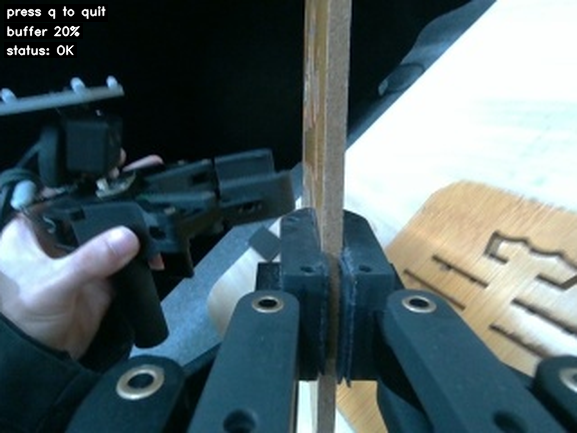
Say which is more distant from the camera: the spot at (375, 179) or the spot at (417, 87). The spot at (417, 87).
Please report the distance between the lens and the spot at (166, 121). 1106 mm.
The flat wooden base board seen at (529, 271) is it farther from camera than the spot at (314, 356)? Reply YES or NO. YES.
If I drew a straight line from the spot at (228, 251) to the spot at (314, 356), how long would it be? 1533 mm.
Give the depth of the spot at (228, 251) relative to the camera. 1590 mm.
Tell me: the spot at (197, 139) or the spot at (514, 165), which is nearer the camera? The spot at (514, 165).
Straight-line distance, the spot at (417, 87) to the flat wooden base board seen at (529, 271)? 225 mm.
